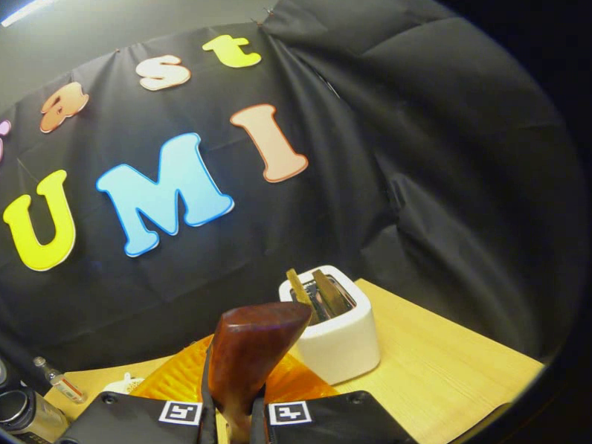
Question: Distance of the point at (378, 281) from the lens in millimeters?
Answer: 798 mm.

Question: what depth is the point at (87, 86) at
Give it in millimeters.
Answer: 467 mm.

Question: From where the camera stands, is the point at (355, 387) or the point at (303, 94) closer?
Answer: The point at (355, 387).

Question: Depth-wise, which is further back, the point at (419, 334) or the point at (60, 164)?
Answer: The point at (60, 164).

Question: Depth of the point at (386, 331) from the viewer in millimeters?
Answer: 430 mm.

